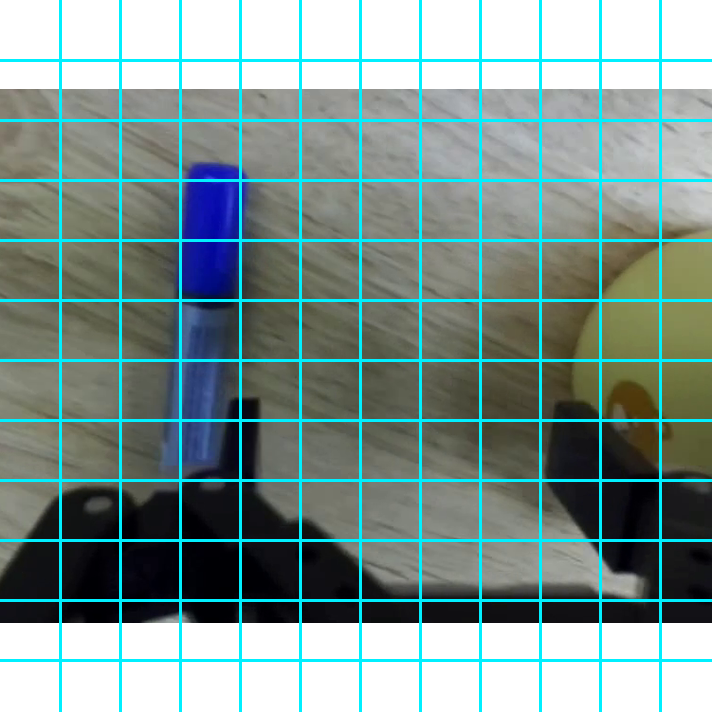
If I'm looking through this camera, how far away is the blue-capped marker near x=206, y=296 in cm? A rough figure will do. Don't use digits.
nineteen centimetres

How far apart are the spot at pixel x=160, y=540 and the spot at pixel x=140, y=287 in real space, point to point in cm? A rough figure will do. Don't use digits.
eleven centimetres

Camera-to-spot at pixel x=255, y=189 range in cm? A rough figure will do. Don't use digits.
twenty centimetres

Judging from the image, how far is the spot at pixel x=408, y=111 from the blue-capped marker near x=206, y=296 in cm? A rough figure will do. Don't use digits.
eight centimetres

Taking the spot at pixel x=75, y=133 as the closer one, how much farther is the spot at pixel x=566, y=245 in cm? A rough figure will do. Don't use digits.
four centimetres

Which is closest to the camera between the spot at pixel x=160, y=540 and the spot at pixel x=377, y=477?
the spot at pixel x=160, y=540

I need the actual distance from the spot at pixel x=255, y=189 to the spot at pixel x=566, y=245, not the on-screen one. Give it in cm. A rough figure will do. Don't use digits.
ten centimetres

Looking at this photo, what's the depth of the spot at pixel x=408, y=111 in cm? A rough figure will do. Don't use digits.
twenty-one centimetres

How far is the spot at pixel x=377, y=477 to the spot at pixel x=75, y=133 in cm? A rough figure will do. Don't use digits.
fifteen centimetres

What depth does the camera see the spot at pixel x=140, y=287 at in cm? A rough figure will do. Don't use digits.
twenty-one centimetres

